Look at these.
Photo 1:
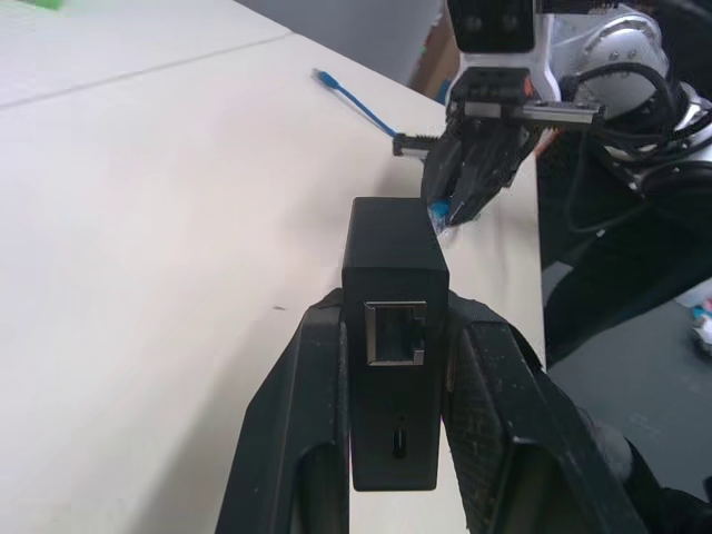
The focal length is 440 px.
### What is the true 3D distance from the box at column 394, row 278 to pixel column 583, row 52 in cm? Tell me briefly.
~28.6 cm

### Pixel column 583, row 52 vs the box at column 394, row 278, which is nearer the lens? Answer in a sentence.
Pretty sure it's the box at column 394, row 278.

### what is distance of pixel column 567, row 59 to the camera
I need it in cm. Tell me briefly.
Depth: 28.4 cm.

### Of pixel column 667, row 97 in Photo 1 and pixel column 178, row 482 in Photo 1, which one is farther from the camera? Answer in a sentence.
The farther one is pixel column 667, row 97 in Photo 1.

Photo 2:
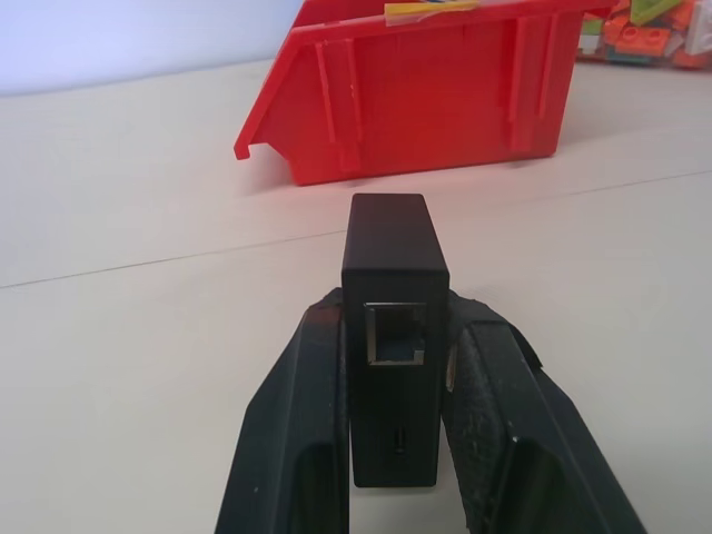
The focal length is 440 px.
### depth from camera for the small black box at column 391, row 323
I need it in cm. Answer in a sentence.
The depth is 8.1 cm.

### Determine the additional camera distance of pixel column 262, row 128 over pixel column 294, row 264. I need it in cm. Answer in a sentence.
Pixel column 262, row 128 is farther by 3.3 cm.

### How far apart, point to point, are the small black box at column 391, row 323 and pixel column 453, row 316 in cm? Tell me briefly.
Close to 1.1 cm.

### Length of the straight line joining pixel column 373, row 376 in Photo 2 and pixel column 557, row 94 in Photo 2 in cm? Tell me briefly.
Straight line: 20.6 cm.

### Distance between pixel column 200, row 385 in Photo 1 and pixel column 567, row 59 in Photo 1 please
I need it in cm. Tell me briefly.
Roughly 29.4 cm in a straight line.

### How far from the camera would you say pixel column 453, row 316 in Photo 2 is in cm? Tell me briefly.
Around 8.1 cm.

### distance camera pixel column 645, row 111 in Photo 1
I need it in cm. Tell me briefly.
Around 30.1 cm.

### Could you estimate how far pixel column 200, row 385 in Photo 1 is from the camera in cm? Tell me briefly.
About 18.4 cm from the camera.

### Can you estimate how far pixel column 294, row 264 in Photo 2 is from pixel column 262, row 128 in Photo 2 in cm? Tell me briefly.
Best guess: 8.1 cm.

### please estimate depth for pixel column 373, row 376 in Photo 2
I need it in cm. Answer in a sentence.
I'd estimate 8.4 cm.

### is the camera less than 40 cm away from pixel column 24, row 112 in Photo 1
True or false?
true

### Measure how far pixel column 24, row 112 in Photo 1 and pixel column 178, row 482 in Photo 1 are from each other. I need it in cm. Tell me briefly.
~24.8 cm

